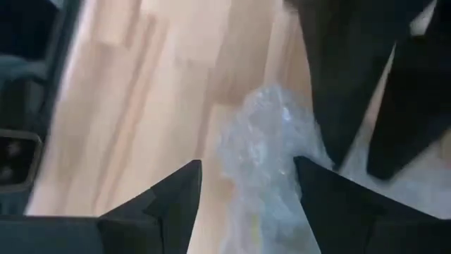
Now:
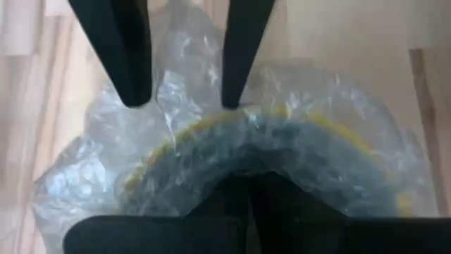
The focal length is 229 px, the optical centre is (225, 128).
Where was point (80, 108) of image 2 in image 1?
[163, 108]
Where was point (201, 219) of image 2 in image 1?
on the gripper
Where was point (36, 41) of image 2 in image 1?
[129, 35]
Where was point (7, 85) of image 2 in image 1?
[96, 69]
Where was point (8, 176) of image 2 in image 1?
[89, 155]
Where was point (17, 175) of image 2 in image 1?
[98, 155]
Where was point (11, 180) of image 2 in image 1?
[92, 159]
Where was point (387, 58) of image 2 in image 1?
hidden
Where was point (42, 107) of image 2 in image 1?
[127, 99]
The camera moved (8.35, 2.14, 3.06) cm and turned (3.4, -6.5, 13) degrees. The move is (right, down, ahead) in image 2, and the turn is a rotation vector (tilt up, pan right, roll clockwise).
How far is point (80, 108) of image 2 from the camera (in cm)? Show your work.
In image 1: (163, 108)
Lens distortion: small
Without the rotation = (163, 108) rotated by (-3.4, 6.5, -13) degrees = (189, 133)
Disparity in x = 189 - 80 = 109 px
Pixels from centre = 189 - 225 = -36 px
Depth = (focal length * move right - pixels from centre * move ahead) / disparity = (229 * 8.35 - (-36) * 3.06) / 109 = (1912.15 - (-110.16)) / 109 = 2022.31 / 109 = 18.6 cm
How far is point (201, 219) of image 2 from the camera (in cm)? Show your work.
In image 1: it moves with the camera, so can't triangulate
Depth ≈ 3.5 cm
